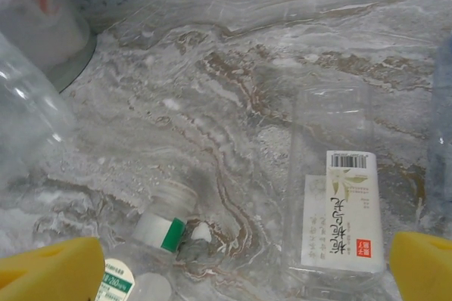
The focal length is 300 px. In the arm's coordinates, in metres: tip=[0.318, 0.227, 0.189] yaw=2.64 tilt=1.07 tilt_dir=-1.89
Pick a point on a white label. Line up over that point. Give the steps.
White label: at (342, 225)
Spot straight below the gripper: (311, 294)
Offset right in the image ≈ 0.029 m
Offset up in the image ≈ 0.040 m
Image right, in the arm's axes = (cos(yaw), sin(yaw)) = (cos(2.64), sin(2.64)) = (-0.877, 0.481)
Image up, in the arm's axes = (-sin(yaw), cos(yaw)) = (-0.481, -0.877)
Move = offset right · image right + offset up · image up = 0.029 · (-0.877, 0.481) + 0.040 · (-0.481, -0.877) = (-0.045, -0.021) m
New position = tip + move = (0.318, 0.227) + (-0.045, -0.021) = (0.273, 0.206) m
Length of the move = √((-0.045)² + (-0.021)²) = 0.050 m
Lined up to begin with (within 0.02 m)? 0.050 ≥ 0.02, so no
